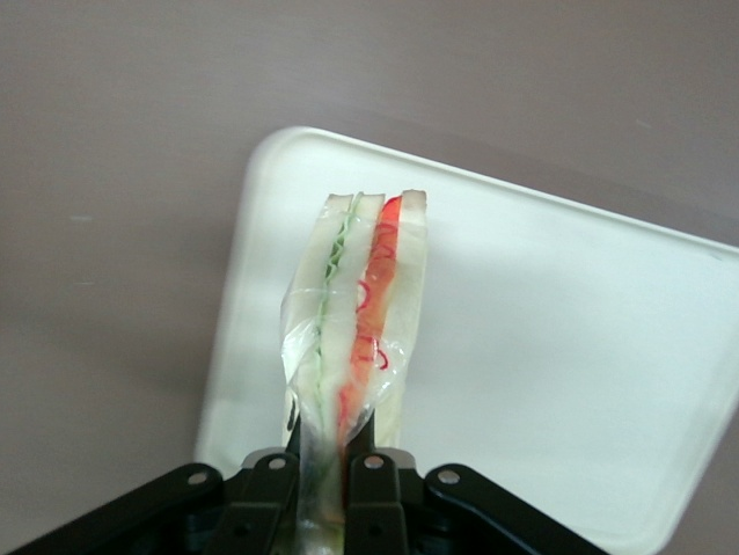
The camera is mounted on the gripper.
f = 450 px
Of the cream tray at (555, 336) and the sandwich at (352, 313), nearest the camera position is the sandwich.
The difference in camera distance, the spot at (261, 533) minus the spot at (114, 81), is -0.186 metres.
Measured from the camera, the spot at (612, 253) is 0.307 metres away.
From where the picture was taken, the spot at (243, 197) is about 0.289 metres away.
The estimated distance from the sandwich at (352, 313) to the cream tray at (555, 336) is 0.220 metres.
